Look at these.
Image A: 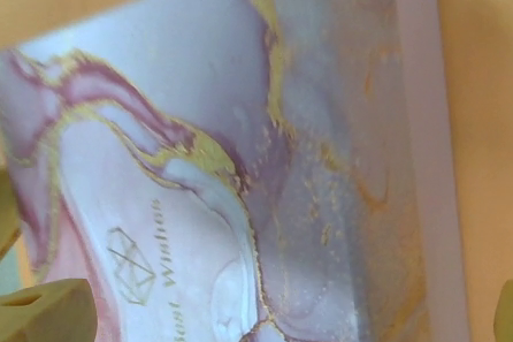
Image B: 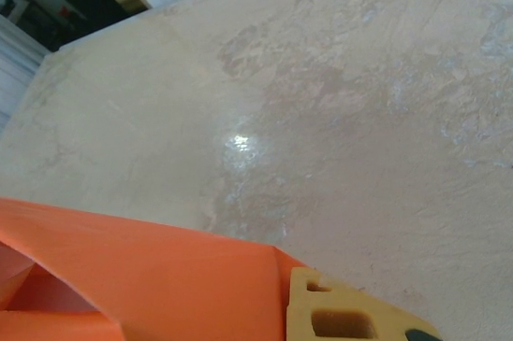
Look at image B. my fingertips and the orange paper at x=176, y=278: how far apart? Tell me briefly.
Estimated at 3.1 cm.
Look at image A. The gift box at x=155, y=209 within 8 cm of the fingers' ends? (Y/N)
Y
